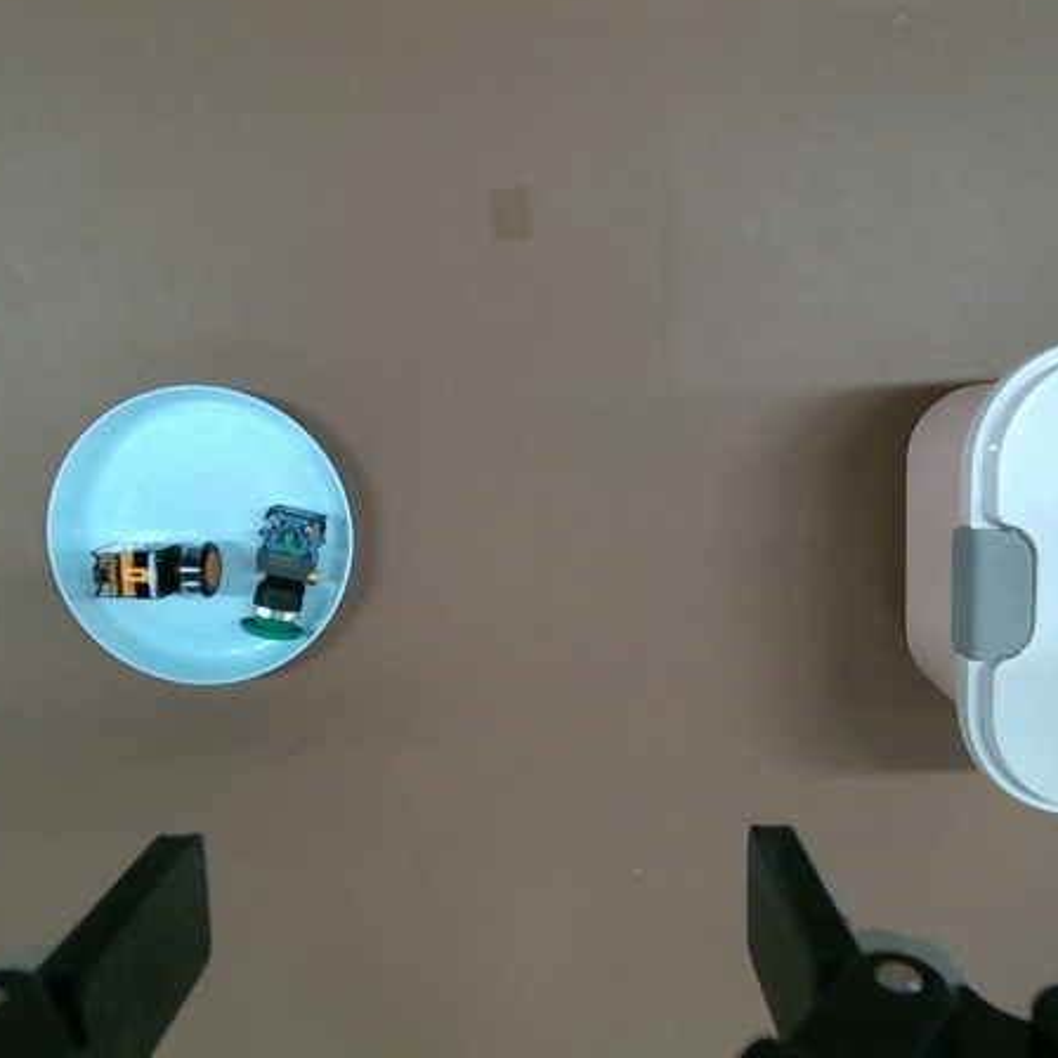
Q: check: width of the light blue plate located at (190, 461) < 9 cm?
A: No
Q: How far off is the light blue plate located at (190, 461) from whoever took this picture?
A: I'd say 56.2 cm.
